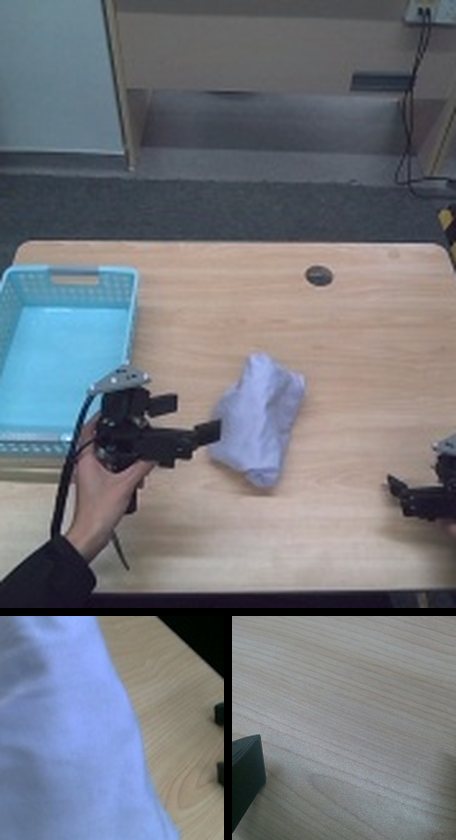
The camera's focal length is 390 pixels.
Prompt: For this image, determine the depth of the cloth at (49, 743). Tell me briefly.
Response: From the lens, the cloth at (49, 743) is about 0.161 meters away.

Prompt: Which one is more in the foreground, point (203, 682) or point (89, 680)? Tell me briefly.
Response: Comparing point (203, 682) with point (89, 680), the nearer to the camera is point (89, 680).

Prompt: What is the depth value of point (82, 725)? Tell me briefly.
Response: Seen from the camera, point (82, 725) lies at a depth of 0.166 meters.

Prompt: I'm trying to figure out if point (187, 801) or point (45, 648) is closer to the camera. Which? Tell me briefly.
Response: For point (187, 801) versus point (45, 648), closer to the camera is point (45, 648).

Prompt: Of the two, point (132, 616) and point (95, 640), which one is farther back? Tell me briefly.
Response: Between point (95, 640) and point (132, 616), the one that lies farther from the camera is point (132, 616).

